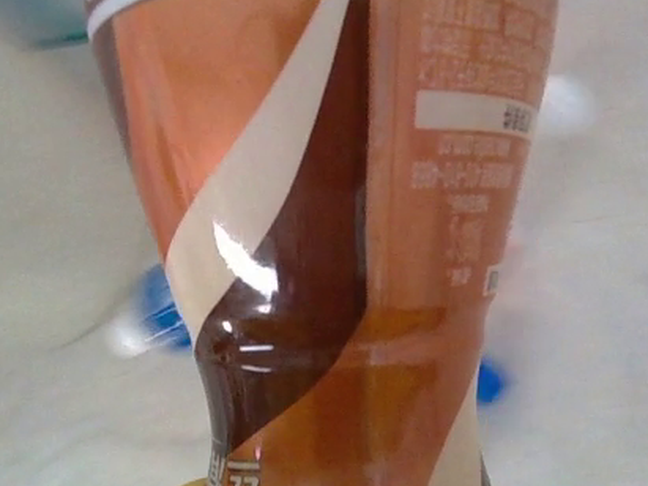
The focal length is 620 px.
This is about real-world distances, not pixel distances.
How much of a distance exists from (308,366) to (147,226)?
0.465 meters

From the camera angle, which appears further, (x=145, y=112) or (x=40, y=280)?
(x=40, y=280)

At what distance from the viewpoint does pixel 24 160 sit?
41.4 centimetres

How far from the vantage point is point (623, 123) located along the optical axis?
1.091ft

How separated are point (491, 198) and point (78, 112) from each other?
450mm

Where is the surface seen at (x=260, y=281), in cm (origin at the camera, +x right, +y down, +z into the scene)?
(-0.6, 0.4, 6.2)

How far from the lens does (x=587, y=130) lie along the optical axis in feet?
1.122

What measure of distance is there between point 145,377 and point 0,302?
113mm

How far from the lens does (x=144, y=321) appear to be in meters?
0.396

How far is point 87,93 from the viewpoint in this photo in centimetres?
47.0

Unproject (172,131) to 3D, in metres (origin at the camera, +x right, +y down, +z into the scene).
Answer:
(-0.015, -0.011, 0.061)

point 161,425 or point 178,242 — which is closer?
point 178,242

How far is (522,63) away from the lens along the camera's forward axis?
0.203 feet

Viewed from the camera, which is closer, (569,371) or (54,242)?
(569,371)

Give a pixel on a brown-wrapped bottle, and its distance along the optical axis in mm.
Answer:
(331,226), 59 mm

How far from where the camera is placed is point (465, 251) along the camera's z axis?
6.2cm

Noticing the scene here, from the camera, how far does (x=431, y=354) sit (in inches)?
2.45

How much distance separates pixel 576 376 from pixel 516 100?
273 mm
